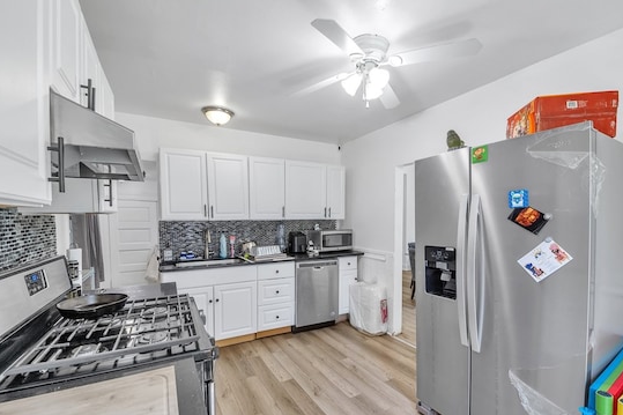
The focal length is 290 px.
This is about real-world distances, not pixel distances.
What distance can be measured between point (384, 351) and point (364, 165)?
2238mm

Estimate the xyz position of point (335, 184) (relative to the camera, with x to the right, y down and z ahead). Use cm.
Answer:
(35, -31, 404)

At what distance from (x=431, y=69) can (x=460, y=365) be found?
2.02m

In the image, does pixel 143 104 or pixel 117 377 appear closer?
pixel 117 377

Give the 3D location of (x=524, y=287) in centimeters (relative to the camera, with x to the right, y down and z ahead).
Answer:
(109, 41, 144)

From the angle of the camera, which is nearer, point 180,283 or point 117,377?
point 117,377

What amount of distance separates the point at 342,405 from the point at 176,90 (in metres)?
2.88

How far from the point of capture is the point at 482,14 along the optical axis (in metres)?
1.57

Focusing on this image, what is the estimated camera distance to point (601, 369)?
1316 mm

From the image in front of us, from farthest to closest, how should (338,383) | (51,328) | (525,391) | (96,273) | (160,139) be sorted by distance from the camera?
(160,139), (96,273), (338,383), (525,391), (51,328)

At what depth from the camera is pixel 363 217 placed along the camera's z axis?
3821mm

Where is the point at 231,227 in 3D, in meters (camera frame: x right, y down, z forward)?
(-1.00, 0.26, 3.68)

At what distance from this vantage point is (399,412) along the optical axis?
198 centimetres

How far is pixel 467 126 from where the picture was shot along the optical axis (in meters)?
2.50

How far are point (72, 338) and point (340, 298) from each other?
9.64 feet

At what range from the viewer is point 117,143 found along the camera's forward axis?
1.10 metres

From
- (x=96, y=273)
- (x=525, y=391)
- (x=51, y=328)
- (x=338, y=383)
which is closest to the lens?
(x=51, y=328)

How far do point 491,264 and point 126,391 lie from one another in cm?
171

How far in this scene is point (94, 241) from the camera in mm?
2865

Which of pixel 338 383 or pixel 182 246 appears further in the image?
pixel 182 246

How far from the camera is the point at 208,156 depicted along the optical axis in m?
3.27

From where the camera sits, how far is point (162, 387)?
0.83m

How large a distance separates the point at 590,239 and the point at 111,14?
260cm
